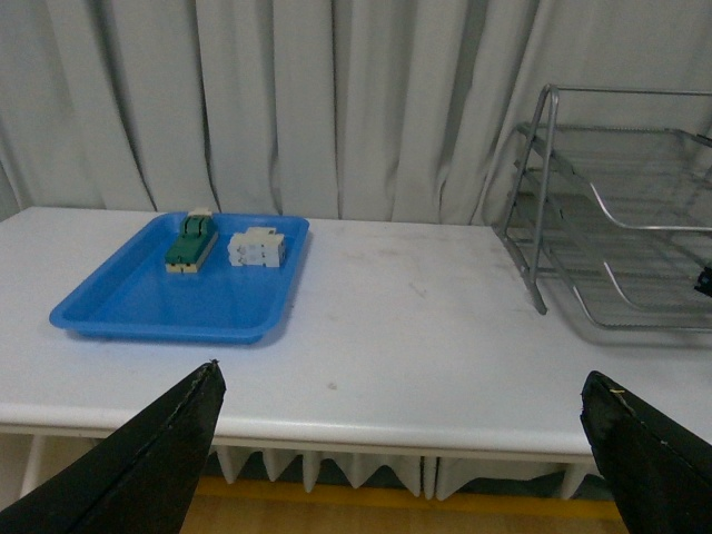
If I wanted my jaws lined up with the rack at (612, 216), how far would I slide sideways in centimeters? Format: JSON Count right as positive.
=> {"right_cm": 25.8}
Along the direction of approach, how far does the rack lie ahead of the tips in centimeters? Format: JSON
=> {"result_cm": 34.9}
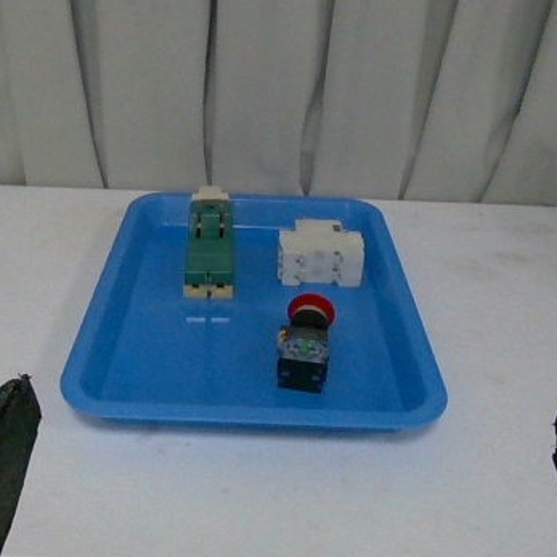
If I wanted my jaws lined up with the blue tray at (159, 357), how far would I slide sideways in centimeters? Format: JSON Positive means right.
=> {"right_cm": -6.2}
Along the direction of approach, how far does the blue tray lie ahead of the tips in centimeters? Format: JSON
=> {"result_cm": 31.5}
